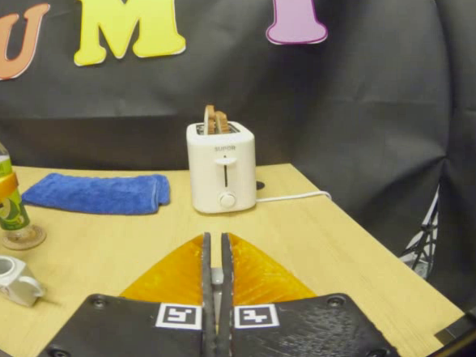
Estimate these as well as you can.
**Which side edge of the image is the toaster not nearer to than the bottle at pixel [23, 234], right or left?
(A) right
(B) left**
(B) left

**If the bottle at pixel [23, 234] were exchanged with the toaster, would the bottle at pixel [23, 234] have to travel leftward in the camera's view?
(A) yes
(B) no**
(B) no

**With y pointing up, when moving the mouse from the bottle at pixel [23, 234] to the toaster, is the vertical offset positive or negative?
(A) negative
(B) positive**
(B) positive

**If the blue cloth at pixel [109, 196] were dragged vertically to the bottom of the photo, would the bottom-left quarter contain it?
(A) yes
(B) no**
(A) yes

